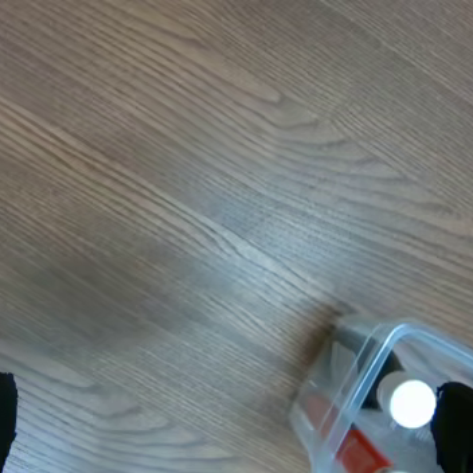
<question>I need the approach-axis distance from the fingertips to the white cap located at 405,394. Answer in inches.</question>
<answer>4.9</answer>
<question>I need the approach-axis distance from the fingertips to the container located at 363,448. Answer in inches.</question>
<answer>4.7</answer>
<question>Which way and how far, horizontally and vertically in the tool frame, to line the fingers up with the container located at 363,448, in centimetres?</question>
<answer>right by 8.9 / down by 16.7</answer>
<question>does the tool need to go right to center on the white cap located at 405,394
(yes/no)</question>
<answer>yes</answer>
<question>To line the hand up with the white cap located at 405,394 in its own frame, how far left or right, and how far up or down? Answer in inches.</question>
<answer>right by 4.3 / down by 4.9</answer>
